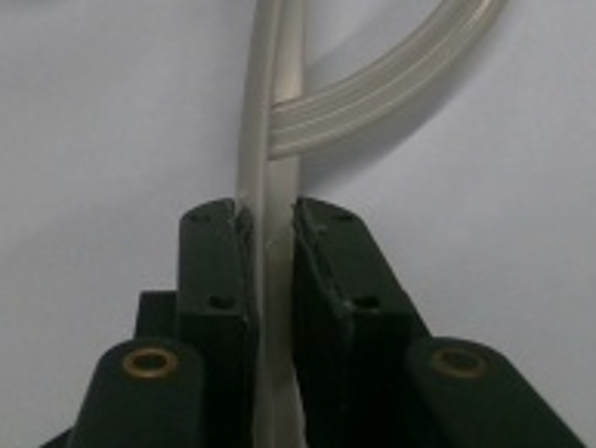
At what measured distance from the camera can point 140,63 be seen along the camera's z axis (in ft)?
0.421

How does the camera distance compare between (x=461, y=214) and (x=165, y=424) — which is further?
(x=461, y=214)

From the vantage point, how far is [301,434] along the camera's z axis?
95 millimetres

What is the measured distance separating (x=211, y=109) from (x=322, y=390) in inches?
2.59

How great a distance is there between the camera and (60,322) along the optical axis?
0.113 meters

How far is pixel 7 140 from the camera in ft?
0.394

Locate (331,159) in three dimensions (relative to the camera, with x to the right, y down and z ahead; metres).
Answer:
(0.006, -0.012, 0.128)

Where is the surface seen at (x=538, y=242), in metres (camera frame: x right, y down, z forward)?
(0.043, 0.003, 0.131)

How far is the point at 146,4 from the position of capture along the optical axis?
13.2cm

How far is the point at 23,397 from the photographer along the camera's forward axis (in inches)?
4.27

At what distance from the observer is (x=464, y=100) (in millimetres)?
137

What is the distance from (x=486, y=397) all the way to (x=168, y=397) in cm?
3.0

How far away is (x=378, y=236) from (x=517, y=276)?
0.026 meters

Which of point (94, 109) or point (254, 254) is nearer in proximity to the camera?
point (254, 254)

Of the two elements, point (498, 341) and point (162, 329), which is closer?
point (162, 329)

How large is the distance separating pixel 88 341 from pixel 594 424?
0.088 meters

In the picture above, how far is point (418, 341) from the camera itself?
7.4 centimetres
